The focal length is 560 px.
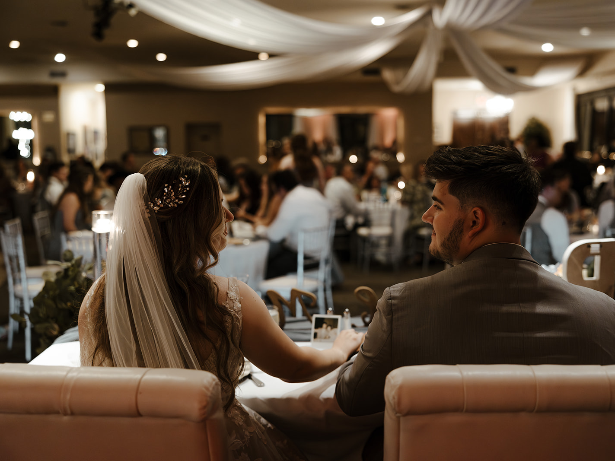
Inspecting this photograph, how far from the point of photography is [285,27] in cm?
482

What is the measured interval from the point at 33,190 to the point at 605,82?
10794 mm

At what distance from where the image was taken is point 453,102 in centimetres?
1550

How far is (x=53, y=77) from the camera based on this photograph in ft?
40.0

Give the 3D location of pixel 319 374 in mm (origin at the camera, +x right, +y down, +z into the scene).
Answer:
(33, 398, 1557)

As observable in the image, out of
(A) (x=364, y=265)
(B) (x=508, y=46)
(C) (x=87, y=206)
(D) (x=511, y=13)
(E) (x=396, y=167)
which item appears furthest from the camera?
(E) (x=396, y=167)

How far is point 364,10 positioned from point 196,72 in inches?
94.8

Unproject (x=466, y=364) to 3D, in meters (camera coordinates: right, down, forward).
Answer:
(0.31, 0.26, 1.09)

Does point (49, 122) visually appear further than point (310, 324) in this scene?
Yes

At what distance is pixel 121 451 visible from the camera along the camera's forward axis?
1062 mm

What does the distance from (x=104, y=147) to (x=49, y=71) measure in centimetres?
295

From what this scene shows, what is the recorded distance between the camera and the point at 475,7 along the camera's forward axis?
427 centimetres

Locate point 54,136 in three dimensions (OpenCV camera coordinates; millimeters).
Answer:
(-6261, -2335, 14118)

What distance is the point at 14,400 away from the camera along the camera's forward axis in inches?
41.2

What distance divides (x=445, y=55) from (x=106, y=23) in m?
6.95

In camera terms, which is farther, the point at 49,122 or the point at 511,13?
the point at 49,122

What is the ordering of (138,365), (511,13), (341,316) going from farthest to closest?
(511,13)
(341,316)
(138,365)

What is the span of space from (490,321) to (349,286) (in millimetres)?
4699

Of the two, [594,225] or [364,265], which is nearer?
[594,225]

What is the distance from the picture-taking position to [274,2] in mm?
6805

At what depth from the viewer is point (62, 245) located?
485 cm

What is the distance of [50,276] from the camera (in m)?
2.63

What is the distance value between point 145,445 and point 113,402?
0.11 m
